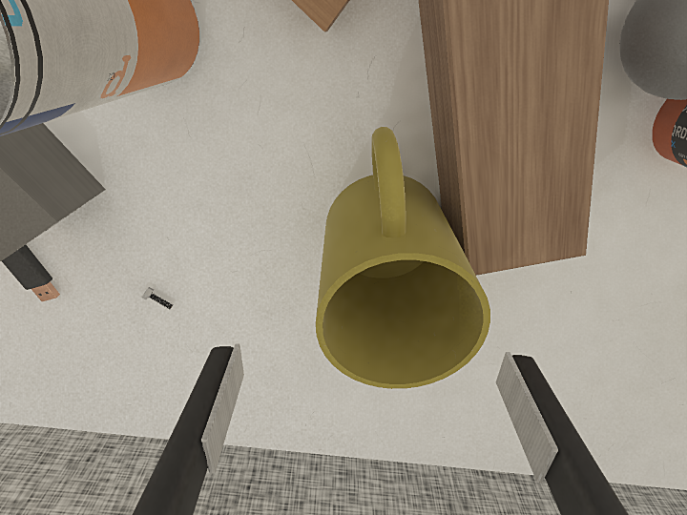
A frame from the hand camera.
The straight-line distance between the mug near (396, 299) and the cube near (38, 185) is eight inches.
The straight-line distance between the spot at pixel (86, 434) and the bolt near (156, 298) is thirteen inches.
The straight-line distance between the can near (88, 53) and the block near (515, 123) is six inches.
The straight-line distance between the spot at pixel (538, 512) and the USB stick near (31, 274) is twenty-three inches.
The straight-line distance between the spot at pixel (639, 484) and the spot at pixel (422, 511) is nine inches.
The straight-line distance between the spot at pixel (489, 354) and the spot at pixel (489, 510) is twelve inches.
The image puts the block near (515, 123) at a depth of six inches.
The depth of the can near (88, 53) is four inches.
